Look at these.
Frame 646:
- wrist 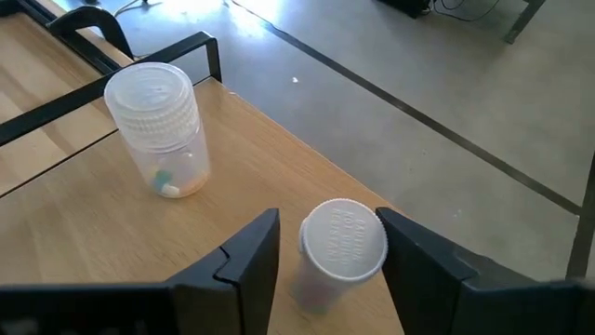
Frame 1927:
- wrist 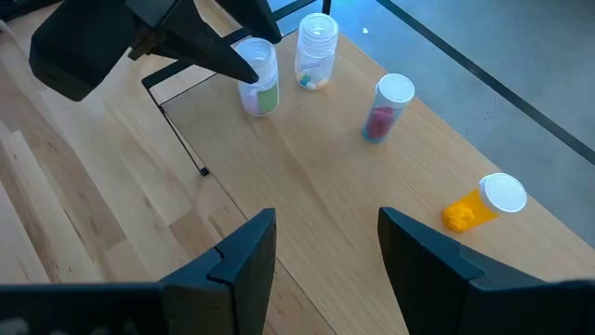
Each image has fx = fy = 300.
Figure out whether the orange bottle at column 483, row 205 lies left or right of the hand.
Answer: right
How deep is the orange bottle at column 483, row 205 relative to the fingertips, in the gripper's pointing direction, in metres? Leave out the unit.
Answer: 0.077
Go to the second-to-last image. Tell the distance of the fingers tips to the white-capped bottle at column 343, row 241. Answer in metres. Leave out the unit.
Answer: 0.019
